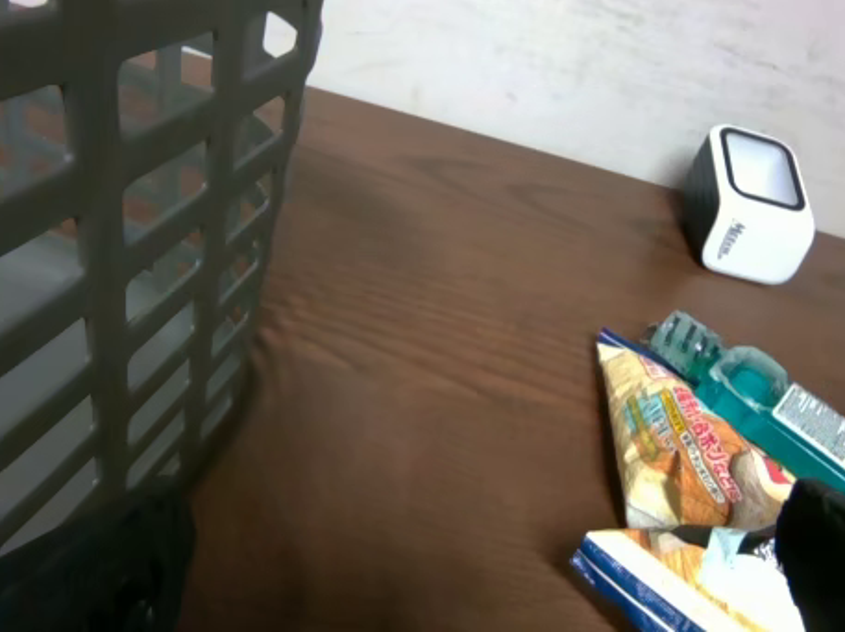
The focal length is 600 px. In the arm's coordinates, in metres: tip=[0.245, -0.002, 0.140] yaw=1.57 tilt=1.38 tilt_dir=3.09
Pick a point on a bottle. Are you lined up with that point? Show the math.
Bottle: pixel (779, 416)
Spot straight below the gripper: below the image
Error right in the image ~ 0.199 m
Error up in the image ~ 0.163 m
Image right, in the arm's axes = (cos(yaw), sin(yaw)) = (cos(1.57), sin(1.57)) = (0.001, 1.000)
Image up, in the arm's axes = (-sin(yaw), cos(yaw)) = (-1.000, 0.001)
Move = error right * image right + error up * image up = 0.199 * (0.001, 1.000) + 0.163 * (-1.000, 0.001) = (-0.163, 0.199) m
New position = tip + move = (0.245, -0.002) + (-0.163, 0.199) = (0.082, 0.197) m
Distance to move = sqrt((-0.163)**2 + 0.199**2) = 0.257 m
Lined up (within 0.02 m)? 0.257 >= 0.02, so no
